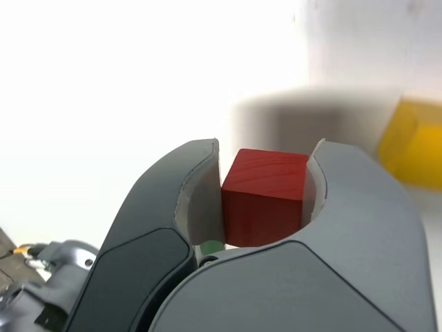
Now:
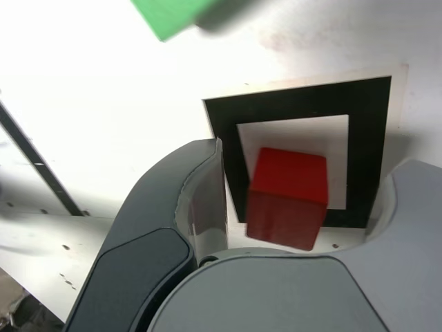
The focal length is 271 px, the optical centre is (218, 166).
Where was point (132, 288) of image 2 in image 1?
on the gripper
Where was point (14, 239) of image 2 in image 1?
hidden
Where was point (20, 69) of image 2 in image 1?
hidden
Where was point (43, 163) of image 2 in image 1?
hidden
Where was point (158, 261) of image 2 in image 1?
on the gripper
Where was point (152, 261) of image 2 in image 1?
on the gripper
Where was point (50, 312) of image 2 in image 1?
out of view
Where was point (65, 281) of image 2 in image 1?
out of view
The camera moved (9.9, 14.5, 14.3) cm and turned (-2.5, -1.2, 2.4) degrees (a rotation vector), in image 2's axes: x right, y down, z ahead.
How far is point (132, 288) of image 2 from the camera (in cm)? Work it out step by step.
Match in image 1: it moves with the camera, so can't triangulate
Estimated depth: about 6.2 cm
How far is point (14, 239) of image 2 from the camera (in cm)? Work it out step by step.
Match in image 1: hidden, so can't triangulate
Estimated depth: about 37.6 cm
